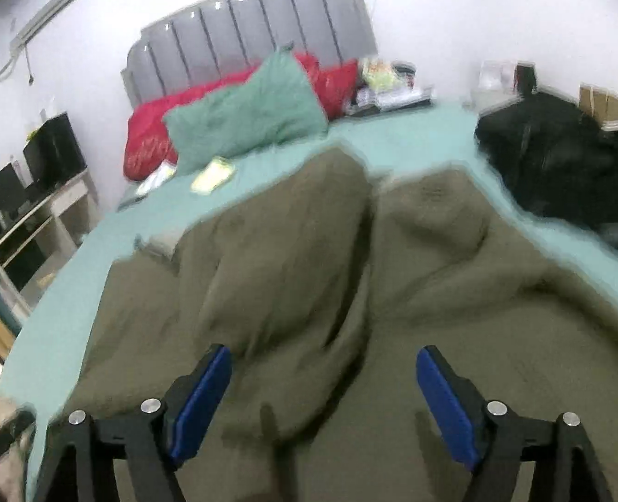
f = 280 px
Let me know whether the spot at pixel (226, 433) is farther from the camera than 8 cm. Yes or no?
yes
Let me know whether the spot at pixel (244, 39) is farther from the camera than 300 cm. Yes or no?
no
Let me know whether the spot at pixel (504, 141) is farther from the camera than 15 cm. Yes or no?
yes
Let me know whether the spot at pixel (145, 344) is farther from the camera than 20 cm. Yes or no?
yes
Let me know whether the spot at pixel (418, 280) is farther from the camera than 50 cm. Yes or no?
no
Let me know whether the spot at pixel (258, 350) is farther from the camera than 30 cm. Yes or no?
no
